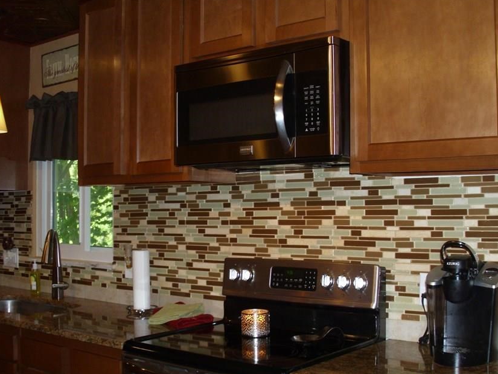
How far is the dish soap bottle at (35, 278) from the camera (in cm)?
385.6
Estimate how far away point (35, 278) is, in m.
3.83
